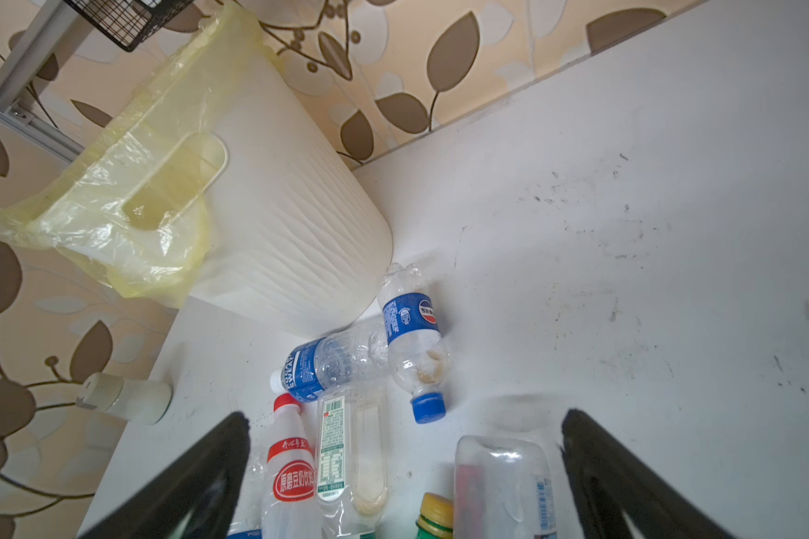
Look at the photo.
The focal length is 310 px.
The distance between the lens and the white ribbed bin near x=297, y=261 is 13.0 in.
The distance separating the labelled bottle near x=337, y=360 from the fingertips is 10.1 in.
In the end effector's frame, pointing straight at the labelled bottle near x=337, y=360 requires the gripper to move down.
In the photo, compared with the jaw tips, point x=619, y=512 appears lower.
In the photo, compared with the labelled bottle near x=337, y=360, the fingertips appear lower.
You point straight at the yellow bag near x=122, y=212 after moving 8.0 in to the left and 0.4 in up.
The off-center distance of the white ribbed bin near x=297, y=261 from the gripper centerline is 4.5 in to the left.
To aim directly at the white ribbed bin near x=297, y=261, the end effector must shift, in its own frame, down.
